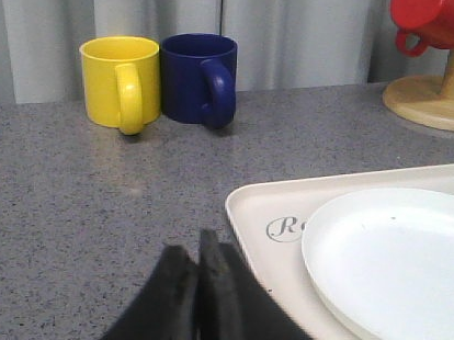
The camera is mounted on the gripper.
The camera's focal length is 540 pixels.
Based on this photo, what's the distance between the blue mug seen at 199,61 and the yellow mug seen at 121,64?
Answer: 3.2 in
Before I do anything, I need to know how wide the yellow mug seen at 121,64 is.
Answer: 3.2 in
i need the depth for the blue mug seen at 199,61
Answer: 22.5 in
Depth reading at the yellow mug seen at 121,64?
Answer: 22.2 in
